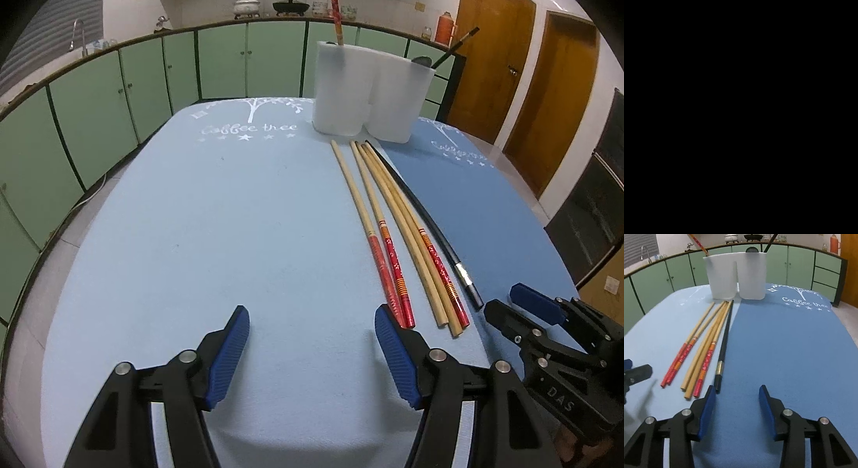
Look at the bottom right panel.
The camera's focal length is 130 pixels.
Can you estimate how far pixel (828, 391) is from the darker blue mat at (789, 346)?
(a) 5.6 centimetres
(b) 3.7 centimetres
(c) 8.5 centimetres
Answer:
(c) 8.5 centimetres
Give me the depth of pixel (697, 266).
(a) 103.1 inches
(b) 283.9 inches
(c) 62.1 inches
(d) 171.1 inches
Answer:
(c) 62.1 inches
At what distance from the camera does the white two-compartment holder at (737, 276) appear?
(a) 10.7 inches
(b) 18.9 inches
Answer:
(a) 10.7 inches
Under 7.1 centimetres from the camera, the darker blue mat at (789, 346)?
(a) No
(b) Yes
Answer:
(a) No
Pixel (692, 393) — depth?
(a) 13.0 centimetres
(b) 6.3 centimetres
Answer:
(a) 13.0 centimetres
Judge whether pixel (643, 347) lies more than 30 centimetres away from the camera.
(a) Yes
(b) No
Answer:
(b) No
